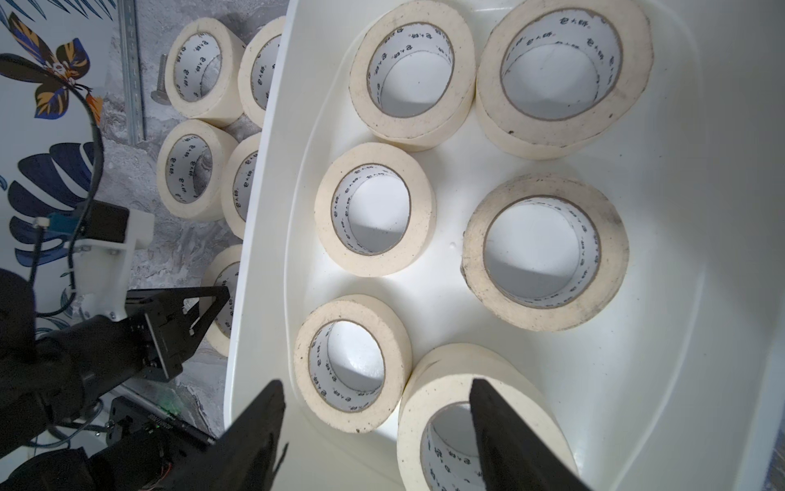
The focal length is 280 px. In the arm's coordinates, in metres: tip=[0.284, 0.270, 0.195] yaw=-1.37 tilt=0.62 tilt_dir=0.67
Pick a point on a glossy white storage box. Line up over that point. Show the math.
Glossy white storage box: pixel (679, 212)
Where the gripper would land: (438, 312)
Gap right in the image ≈ 0.178 m
Gap up in the image ≈ 0.080 m
Image right, in the arm's axes = (cos(yaw), sin(yaw)) = (cos(-1.37), sin(-1.37)) = (0.199, -0.980)
Image up, in the arm's axes = (-sin(yaw), cos(yaw)) = (0.980, 0.199)
Move = gap right × image right + gap up × image up = 0.178 × (0.199, -0.980) + 0.080 × (0.980, 0.199) = (0.114, -0.159) m
Target = tip + move = (0.284, 0.270) + (0.114, -0.159) = (0.398, 0.111) m
Distance to move = √(0.114² + (-0.159)²) = 0.196 m
Lined up already (within 0.02 m)? 0.196 ≥ 0.02, so no
